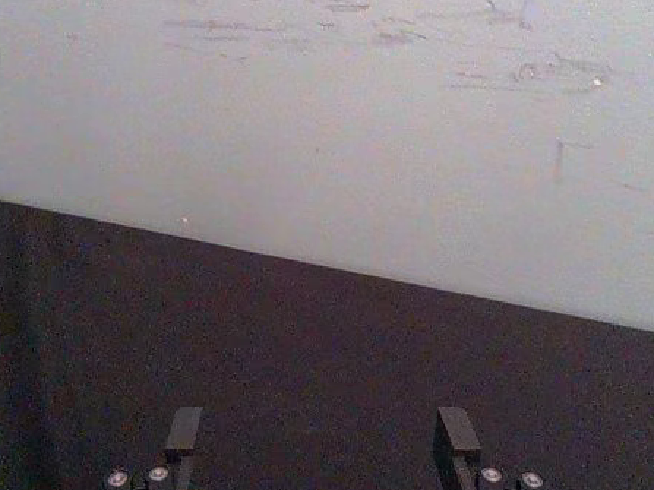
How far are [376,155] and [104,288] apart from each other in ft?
0.663

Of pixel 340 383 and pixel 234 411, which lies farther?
pixel 340 383

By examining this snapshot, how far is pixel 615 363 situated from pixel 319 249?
0.678ft

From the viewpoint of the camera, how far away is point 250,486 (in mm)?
257

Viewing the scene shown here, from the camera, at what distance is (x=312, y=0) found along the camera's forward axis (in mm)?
353

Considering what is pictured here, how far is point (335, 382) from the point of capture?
0.320 m

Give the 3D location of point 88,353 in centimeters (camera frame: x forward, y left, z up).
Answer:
(32.0, 13.6, -6.2)

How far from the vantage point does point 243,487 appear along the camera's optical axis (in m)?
0.257

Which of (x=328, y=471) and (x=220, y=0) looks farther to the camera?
(x=220, y=0)

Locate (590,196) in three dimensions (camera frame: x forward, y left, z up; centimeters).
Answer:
(37.0, -16.4, 3.0)

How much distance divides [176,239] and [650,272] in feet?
1.085

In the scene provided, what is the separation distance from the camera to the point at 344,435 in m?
0.289

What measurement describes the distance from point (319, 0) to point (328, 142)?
3.55 inches

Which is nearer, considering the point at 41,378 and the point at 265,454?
the point at 265,454

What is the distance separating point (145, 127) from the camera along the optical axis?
0.420 meters

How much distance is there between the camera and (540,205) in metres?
0.379

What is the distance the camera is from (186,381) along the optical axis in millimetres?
310

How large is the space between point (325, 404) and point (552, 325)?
17.3 centimetres

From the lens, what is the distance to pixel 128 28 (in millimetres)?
387

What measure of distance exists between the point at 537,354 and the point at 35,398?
0.287 m

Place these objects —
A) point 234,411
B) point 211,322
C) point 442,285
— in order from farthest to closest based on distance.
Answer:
point 442,285 → point 211,322 → point 234,411

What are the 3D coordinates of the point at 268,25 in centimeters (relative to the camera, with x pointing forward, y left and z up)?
(36.6, 3.8, 14.0)

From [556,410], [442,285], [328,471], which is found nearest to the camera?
[328,471]
